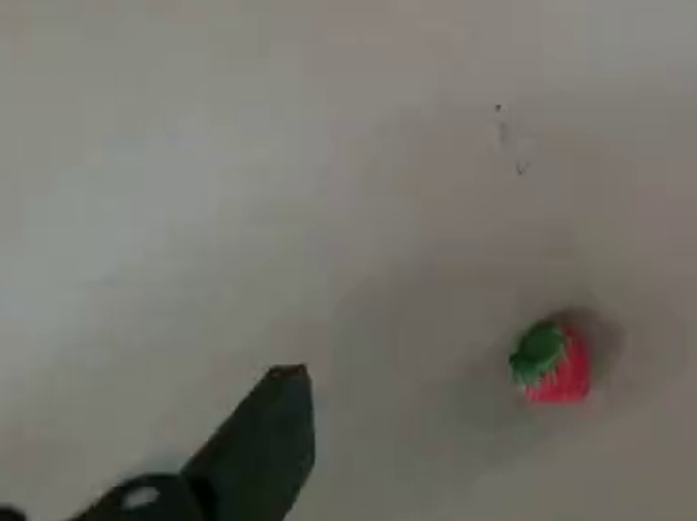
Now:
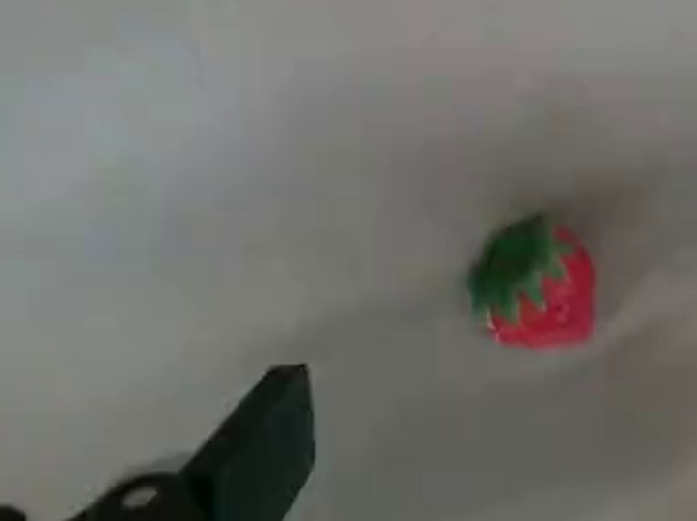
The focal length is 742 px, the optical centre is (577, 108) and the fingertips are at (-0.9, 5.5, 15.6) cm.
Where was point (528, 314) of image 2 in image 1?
[544, 383]
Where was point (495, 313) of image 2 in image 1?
[526, 382]
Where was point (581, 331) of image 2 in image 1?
[582, 396]
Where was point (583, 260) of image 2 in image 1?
[579, 348]
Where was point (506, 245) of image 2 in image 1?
[532, 339]
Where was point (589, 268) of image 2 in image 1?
[583, 354]
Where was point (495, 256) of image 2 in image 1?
[524, 347]
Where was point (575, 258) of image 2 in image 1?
[574, 346]
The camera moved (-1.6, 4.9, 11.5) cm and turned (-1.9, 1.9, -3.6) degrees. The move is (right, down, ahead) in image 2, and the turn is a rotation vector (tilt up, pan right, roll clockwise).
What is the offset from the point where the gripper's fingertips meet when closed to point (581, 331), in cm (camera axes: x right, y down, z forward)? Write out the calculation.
Same point in image 1: (582, 396)
Lens distortion: small
Corrected for the turn = (582, 396) rotated by (1.9, -1.9, 3.6) degrees = (540, 367)
Disparity in x = 540 - 581 = -41 px
Pixels from centre = 540 - 577 = -37 px
Depth = (focal length × move right - pixels from centre × move ahead) / disparity = (742 × (-1.6) - (-37) × 11.5) / (-41) = (-1187.2 - (-425.5)) / (-41) = -761.7 / (-41) = 18.6 cm
Right of the camera = (x - centre x) × depth / focal length = (581 - 577) × 18.6 / 742 = 0.1 cm
Down from the camera = (y - centre y) × depth / focal length = (331 - 108) × 18.6 / 742 = 5.6 cm
Offset = (right, down, depth) - fingertips = (0.1, 5.6, 18.6) - (-0.9, 5.5, 15.6) = (1.0, 0.1, 3.0) cm
Between the fingers? no
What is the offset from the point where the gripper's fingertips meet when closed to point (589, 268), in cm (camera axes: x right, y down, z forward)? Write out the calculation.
Same point in image 1: (583, 354)
Lens distortion: small
Corrected for the turn = (583, 354) rotated by (1.9, -1.9, 3.6) degrees = (544, 326)
Disparity in y = 326 - 268 = 58 px
Pixels from centre = 326 - 108 = 218 px
Depth = (focal length × move down - pixels from centre × move ahead) / disparity = (742 × 4.9 - 218 × 11.5) / 58 = (3635.8 - 2507) / 58 = 1128.8 / 58 = 19.5 cm
Right of the camera = (x - centre x) × depth / focal length = (589 - 577) × 19.5 / 742 = 0.3 cm
Down from the camera = (y - centre y) × depth / focal length = (268 - 108) × 19.5 / 742 = 4.2 cm
Offset = (right, down, depth) - fingertips = (0.3, 4.2, 19.5) - (-0.9, 5.5, 15.6) = (1.2, -1.3, 3.9) cm
Between the fingers? no
